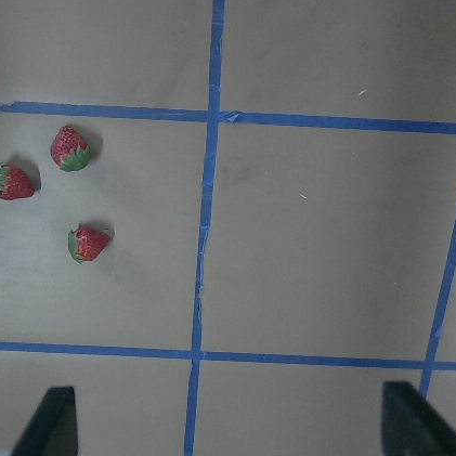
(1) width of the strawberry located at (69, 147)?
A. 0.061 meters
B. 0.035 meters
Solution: B
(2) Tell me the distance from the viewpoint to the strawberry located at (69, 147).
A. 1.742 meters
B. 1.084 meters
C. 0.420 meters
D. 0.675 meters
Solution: C
